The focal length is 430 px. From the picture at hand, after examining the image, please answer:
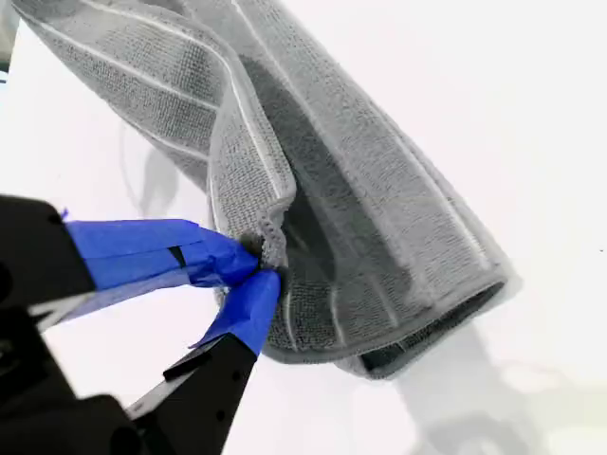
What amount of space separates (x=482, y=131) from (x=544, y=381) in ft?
0.336

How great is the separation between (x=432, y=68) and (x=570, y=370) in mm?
136

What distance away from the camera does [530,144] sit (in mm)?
168

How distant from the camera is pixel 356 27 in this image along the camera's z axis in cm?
22.0

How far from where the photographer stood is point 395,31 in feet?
0.673

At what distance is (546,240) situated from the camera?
6.53 inches

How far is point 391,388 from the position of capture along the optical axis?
207mm

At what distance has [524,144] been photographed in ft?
0.556

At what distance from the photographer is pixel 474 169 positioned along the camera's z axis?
18.3 cm

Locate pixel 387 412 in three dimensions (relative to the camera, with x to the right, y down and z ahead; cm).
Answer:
(3.9, 9.0, 20.7)

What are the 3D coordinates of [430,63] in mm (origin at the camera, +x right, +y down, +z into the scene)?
(56, -74, 194)

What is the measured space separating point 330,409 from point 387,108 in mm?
158

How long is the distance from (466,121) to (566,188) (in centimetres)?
4.8

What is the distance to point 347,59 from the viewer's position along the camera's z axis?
22.3 cm

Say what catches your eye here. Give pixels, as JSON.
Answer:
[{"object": "towel", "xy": [361, 190]}]

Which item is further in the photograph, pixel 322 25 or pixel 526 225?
pixel 322 25

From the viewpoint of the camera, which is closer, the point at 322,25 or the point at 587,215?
the point at 587,215
